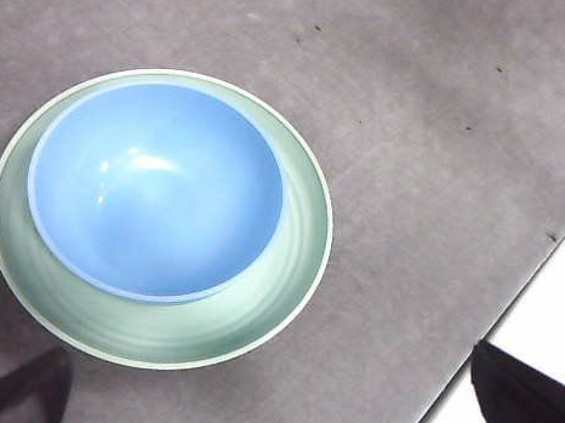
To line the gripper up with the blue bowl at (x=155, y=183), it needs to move 77 millimeters to the left.
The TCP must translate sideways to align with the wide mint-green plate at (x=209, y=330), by 36 millimeters to the left.
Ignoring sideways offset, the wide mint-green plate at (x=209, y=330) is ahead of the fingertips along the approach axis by 155 millimeters.
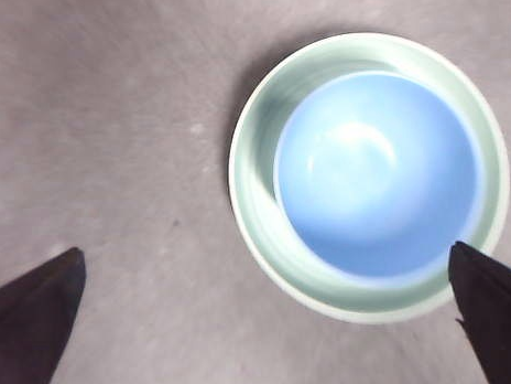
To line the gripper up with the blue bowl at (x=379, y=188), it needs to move 81 millimeters to the right.
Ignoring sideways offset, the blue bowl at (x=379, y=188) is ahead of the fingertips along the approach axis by 231 millimeters.
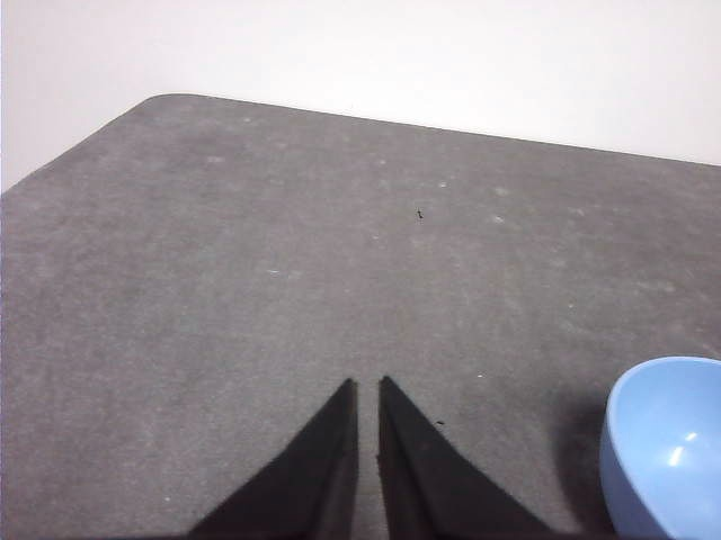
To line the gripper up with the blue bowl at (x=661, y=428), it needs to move 146 millimeters to the right.
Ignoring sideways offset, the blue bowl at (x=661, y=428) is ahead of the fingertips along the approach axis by 109 millimeters.
